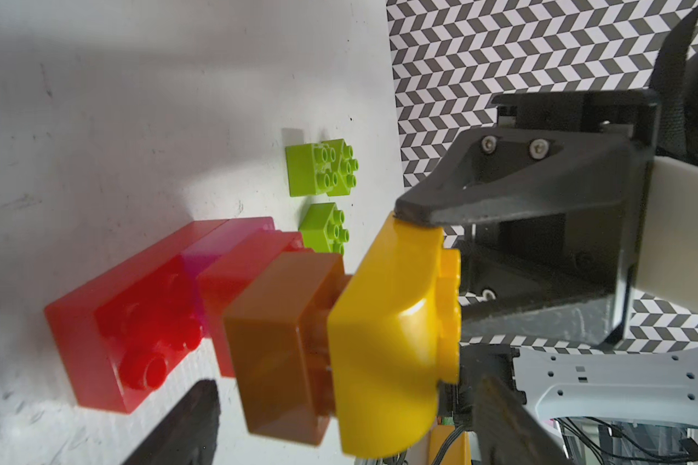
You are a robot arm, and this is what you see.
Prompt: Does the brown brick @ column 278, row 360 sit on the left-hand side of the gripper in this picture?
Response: Yes.

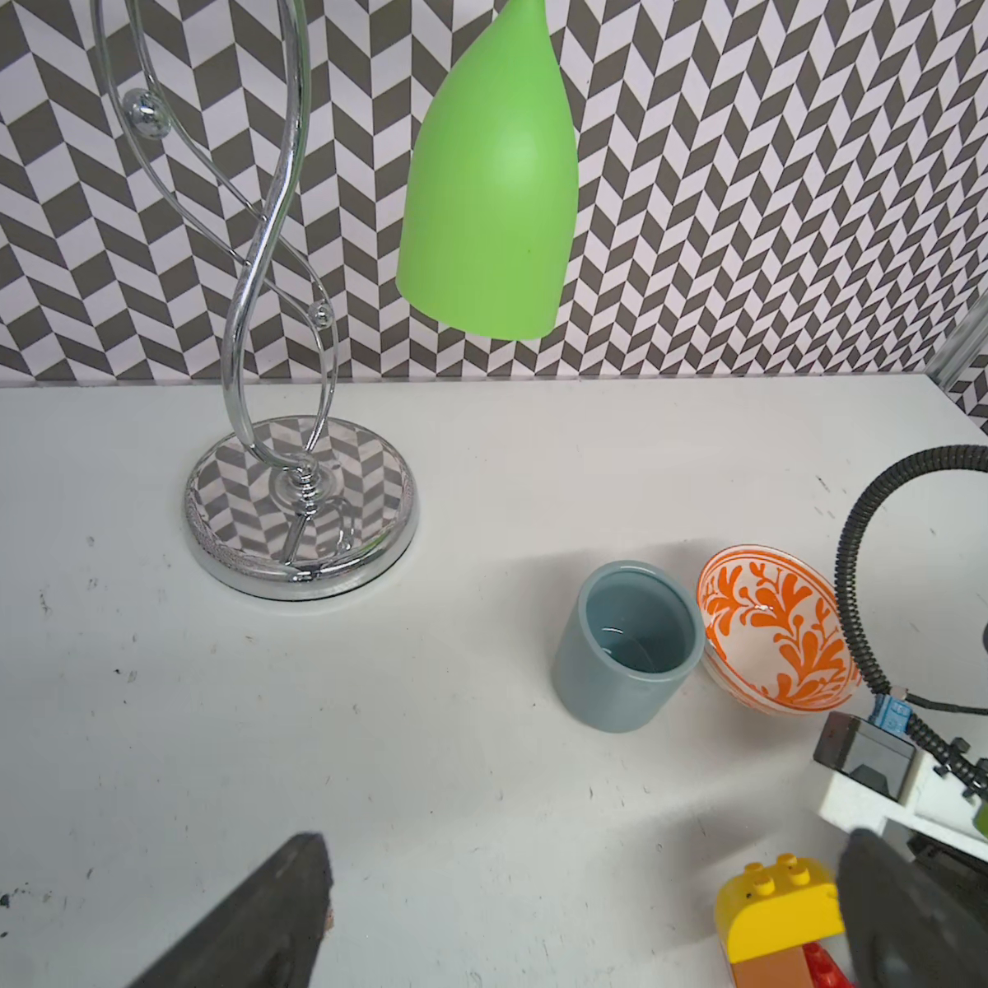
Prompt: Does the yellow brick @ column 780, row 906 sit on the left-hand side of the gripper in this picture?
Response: No.

